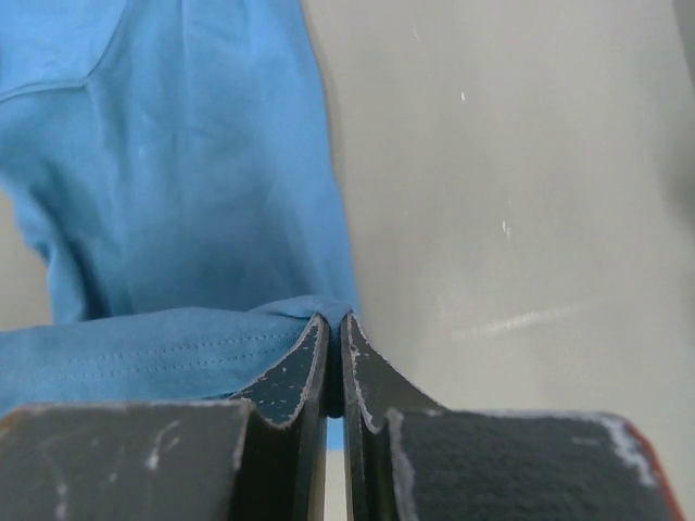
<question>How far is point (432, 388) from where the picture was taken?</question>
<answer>approximately 272 millimetres</answer>
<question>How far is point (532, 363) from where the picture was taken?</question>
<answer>approximately 268 millimetres</answer>
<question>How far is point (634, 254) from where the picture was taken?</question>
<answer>approximately 261 millimetres</answer>
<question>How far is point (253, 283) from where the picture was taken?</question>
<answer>approximately 262 millimetres</answer>
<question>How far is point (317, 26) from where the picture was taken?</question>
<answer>approximately 264 millimetres</answer>
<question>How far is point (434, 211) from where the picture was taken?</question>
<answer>approximately 266 millimetres</answer>
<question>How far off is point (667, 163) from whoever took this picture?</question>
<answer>approximately 257 millimetres</answer>
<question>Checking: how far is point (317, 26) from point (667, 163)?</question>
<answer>approximately 231 millimetres</answer>
